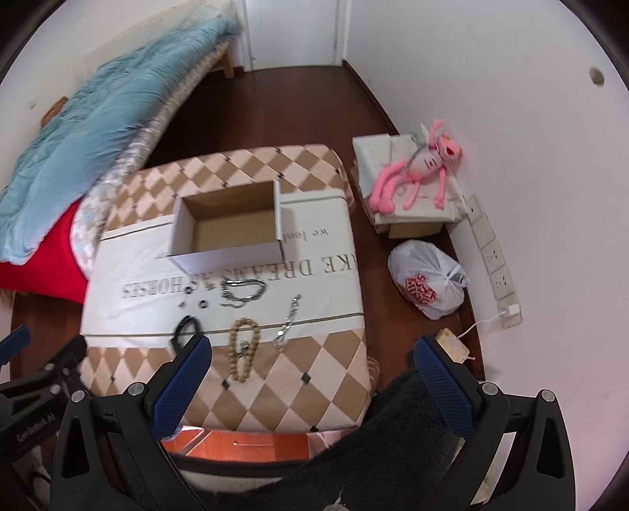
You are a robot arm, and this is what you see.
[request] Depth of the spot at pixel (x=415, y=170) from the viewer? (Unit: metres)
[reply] 0.779 m
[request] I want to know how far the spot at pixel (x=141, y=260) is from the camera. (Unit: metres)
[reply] 0.399 m
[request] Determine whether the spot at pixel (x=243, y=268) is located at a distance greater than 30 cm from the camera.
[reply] yes
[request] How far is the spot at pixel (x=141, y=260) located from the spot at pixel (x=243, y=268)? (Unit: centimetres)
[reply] 22.8 cm
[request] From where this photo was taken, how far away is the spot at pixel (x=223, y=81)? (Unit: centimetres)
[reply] 163.4 cm
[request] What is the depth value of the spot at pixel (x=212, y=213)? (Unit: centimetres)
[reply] 42.5 cm
